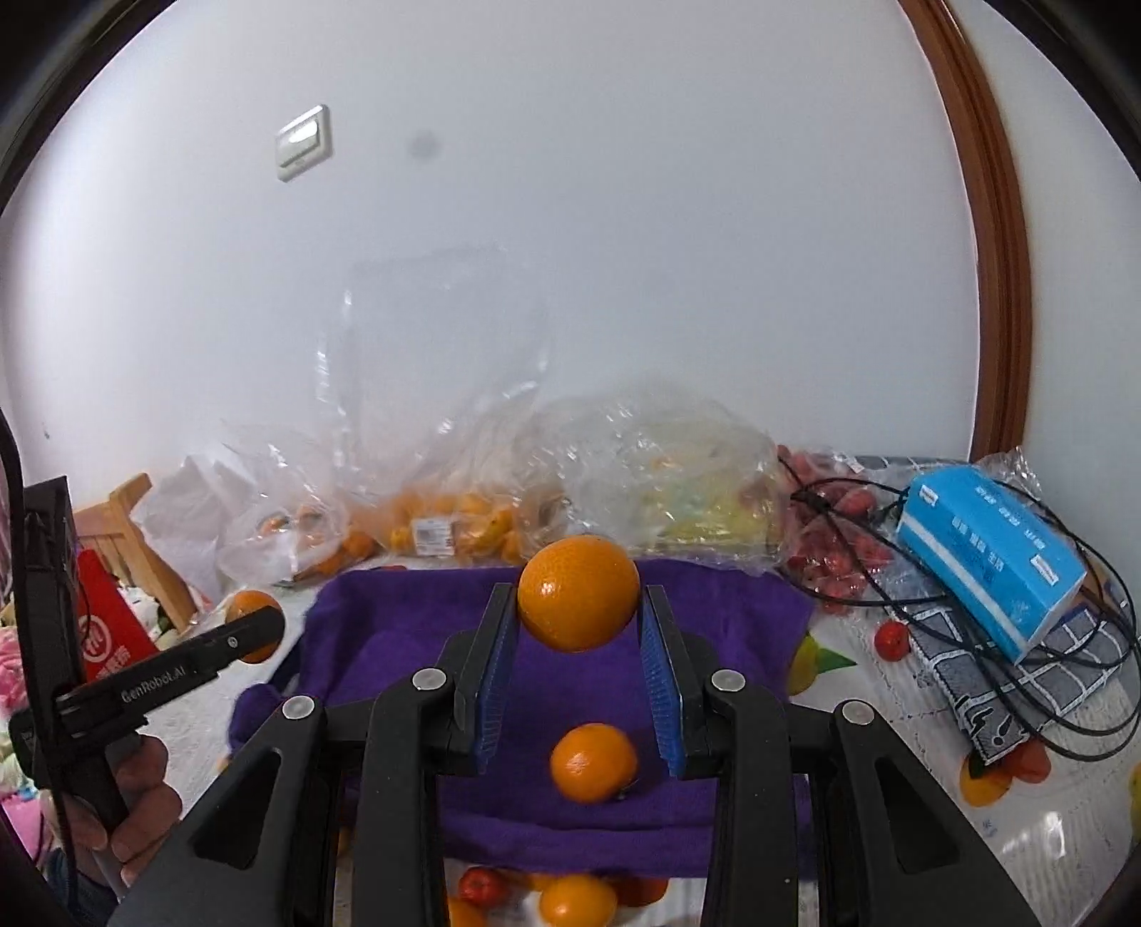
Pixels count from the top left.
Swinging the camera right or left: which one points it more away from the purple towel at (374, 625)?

right

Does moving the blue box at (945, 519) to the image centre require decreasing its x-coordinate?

yes

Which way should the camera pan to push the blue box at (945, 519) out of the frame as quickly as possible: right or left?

left

